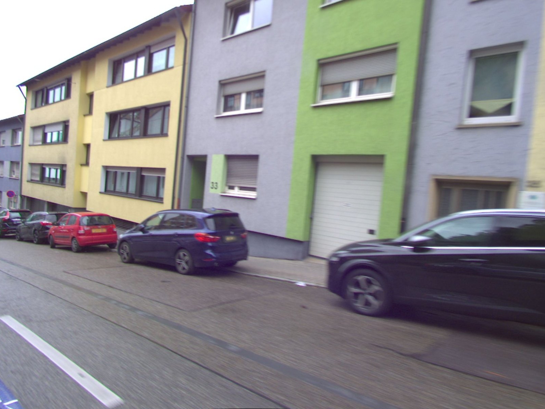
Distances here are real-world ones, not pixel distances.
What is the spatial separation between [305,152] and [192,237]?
3.99 meters

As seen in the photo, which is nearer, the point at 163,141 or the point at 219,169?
the point at 219,169

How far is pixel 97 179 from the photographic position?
58.9 ft

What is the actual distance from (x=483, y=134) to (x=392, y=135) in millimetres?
1828

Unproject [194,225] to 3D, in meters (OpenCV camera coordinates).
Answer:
(-1.90, 0.49, 8.18)

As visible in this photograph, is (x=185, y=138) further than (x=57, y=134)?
No

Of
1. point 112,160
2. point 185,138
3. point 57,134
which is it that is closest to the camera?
point 185,138

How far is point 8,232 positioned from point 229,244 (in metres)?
17.1

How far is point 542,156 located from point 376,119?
333cm

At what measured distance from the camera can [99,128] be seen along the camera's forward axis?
18.0 metres

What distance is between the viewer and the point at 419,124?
315 inches

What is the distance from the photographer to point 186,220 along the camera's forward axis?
8543 mm

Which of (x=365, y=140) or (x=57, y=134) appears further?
(x=57, y=134)

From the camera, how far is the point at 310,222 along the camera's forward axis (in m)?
9.99

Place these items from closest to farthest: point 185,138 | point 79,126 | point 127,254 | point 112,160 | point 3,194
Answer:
point 127,254, point 185,138, point 112,160, point 79,126, point 3,194

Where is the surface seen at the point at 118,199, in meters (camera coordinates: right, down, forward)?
(-7.64, -0.22, 16.45)

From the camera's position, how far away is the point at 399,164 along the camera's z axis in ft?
26.8

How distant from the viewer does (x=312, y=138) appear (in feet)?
31.7

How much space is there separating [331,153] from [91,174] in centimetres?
1484

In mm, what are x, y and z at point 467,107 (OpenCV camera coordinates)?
(4179, -2034, 7573)

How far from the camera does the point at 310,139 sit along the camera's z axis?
31.9ft

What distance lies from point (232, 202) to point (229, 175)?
1.02 meters

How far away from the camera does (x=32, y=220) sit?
52.2 ft
